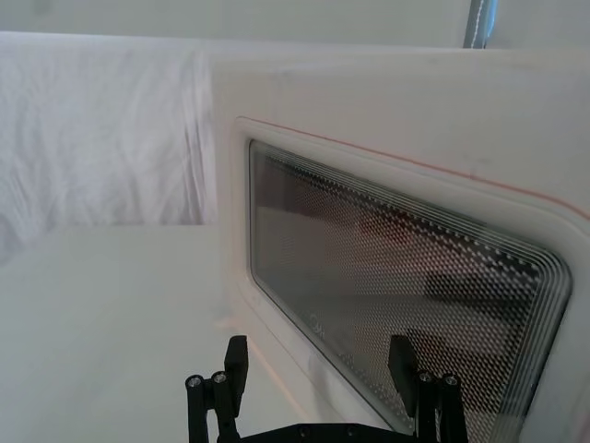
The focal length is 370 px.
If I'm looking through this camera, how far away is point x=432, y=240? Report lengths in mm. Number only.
168
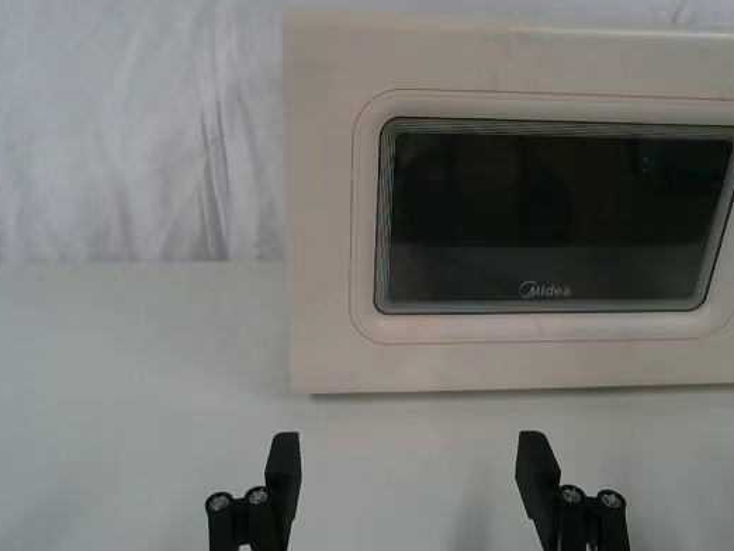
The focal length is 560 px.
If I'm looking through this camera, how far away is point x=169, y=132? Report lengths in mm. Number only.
651
